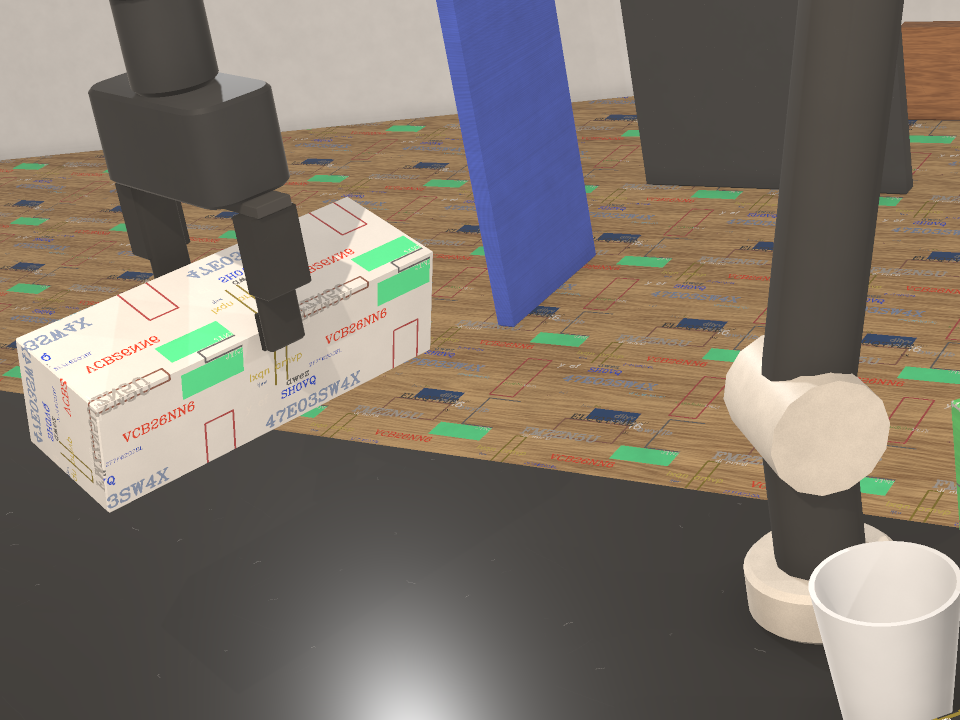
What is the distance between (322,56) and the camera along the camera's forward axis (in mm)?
4626

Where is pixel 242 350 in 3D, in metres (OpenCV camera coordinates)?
(-0.119, -0.005, 0.859)

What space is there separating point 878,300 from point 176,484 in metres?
2.030

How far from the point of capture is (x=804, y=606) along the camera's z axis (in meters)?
1.008

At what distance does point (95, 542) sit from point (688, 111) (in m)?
2.635

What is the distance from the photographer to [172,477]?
868mm

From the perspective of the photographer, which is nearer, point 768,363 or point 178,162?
point 178,162

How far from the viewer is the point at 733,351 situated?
120.00 inches

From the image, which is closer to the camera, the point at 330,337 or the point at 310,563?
the point at 330,337

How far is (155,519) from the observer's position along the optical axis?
130.9 centimetres

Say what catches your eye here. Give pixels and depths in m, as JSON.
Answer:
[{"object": "box", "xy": [205, 359], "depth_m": 0.844}]

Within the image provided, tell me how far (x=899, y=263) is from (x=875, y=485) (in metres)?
0.810

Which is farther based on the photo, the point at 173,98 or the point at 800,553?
the point at 800,553

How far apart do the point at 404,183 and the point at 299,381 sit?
3310mm

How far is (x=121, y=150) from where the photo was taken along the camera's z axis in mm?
864

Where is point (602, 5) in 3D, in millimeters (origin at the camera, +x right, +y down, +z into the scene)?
(313, -906, 4386)

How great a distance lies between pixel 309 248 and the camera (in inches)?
36.40

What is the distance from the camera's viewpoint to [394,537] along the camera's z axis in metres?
1.221
